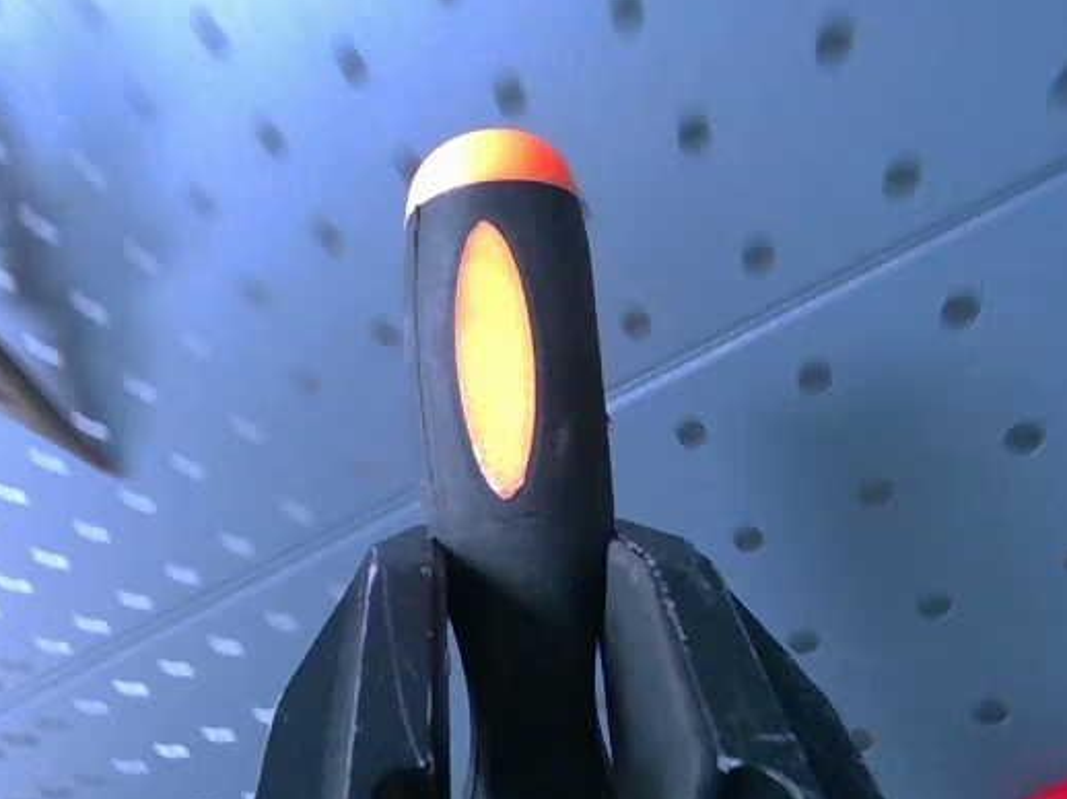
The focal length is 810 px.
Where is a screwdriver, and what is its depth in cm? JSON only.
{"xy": [505, 480], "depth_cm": 8.8}
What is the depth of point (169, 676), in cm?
24.7
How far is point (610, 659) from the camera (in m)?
0.091
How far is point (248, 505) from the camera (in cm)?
20.8
